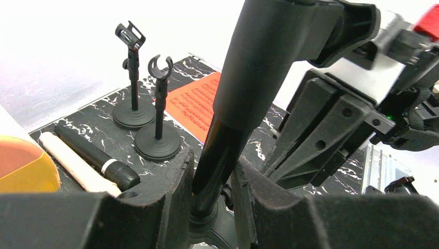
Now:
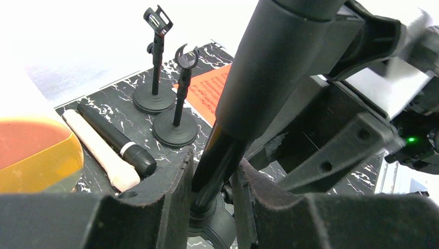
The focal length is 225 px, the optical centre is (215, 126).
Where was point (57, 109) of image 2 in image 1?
[32, 134]
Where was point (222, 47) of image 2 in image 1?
[201, 59]
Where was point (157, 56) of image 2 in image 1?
[133, 71]
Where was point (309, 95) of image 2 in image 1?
hidden
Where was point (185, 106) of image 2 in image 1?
[167, 118]
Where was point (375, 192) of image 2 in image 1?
[363, 185]
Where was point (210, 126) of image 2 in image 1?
[194, 136]
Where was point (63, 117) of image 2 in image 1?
[40, 140]
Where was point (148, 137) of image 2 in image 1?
[131, 153]
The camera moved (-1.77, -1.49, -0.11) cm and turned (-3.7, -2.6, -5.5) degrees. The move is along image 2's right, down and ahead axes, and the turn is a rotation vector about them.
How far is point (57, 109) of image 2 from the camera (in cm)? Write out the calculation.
Same point in image 1: (32, 134)
Lens distortion: small
With the camera's turn undone = (32, 134) rotated by (3.7, 2.6, 5.5) degrees = (49, 103)
Parallax in x = 49 − 57 = -8 px, too small to triangulate
Depth by eye ≈ 50.7 cm
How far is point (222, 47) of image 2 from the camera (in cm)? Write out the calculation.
Same point in image 1: (201, 59)
Lens distortion: small
With the camera's turn undone = (201, 59) rotated by (3.7, 2.6, 5.5) degrees = (218, 42)
Parallax in y = 42 − 47 = -5 px, too small to triangulate
Depth by eye ≈ 85.9 cm
